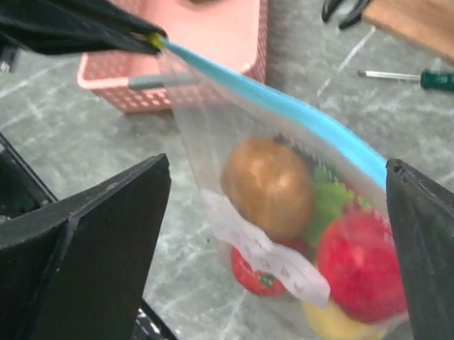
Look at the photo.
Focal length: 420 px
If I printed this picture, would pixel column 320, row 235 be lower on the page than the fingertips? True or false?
True.
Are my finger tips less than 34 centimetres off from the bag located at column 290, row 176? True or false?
true
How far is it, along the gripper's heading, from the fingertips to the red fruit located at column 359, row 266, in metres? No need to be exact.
Roughly 0.01 metres.
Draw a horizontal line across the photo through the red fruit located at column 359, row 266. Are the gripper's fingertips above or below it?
In the photo, the gripper's fingertips are above the red fruit located at column 359, row 266.
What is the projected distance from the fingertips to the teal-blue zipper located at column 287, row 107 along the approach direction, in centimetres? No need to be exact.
Around 7 centimetres forward.
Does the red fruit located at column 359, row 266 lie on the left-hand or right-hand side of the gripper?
From what I can see, right.
